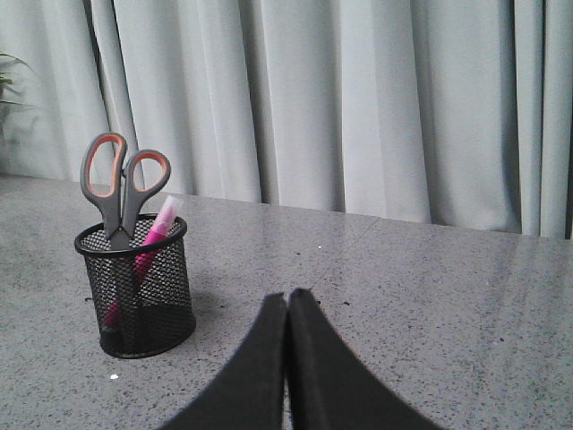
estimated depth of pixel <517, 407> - 289 mm.
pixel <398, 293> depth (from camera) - 441 mm.
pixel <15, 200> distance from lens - 849 mm.
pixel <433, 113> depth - 626 mm.
